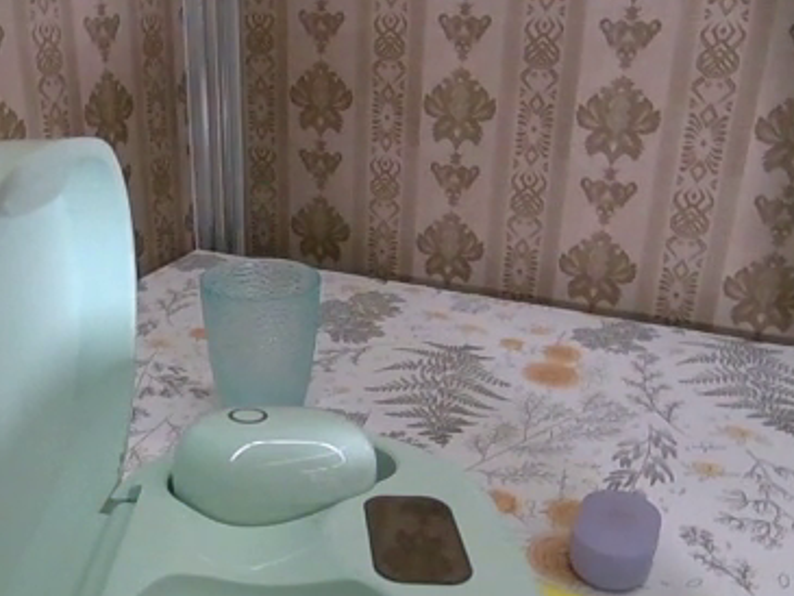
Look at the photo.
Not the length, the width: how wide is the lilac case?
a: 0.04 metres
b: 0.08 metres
a: 0.04 metres
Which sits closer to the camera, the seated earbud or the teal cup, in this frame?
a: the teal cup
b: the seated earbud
b: the seated earbud
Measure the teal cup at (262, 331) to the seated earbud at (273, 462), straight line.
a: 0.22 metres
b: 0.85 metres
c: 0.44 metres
c: 0.44 metres
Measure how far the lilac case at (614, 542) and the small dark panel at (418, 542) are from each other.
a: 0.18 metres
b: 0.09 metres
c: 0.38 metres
c: 0.38 metres
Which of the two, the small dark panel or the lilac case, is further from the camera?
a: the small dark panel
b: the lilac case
b: the lilac case
